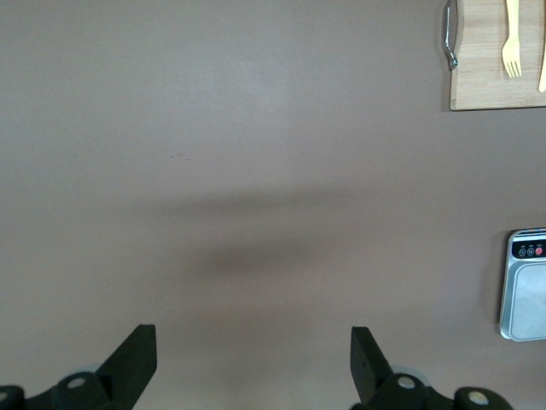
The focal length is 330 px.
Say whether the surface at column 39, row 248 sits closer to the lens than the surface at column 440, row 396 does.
no
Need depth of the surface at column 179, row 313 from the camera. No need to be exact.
55 centimetres
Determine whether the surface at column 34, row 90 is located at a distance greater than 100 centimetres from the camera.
no
